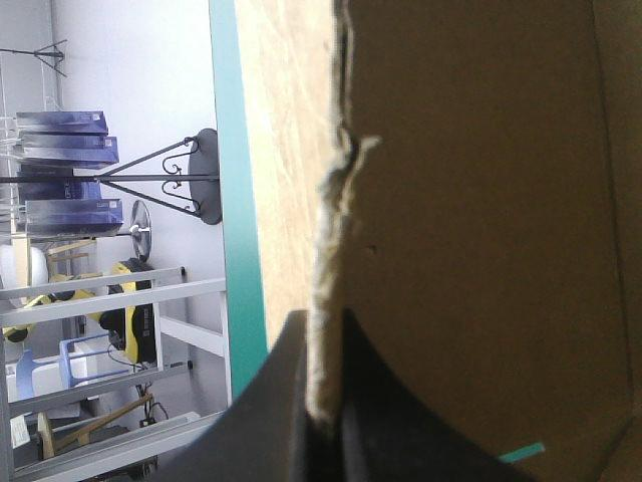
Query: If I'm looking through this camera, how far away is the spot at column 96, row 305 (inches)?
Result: Roughly 64.4 in.
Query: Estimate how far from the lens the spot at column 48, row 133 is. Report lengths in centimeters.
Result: About 212.5 cm.
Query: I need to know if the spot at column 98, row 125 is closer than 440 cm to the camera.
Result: yes
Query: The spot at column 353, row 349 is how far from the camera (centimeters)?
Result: Approximately 9.5 cm.
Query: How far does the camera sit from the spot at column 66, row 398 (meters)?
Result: 2.719 m, roughly.
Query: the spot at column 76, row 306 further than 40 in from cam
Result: yes
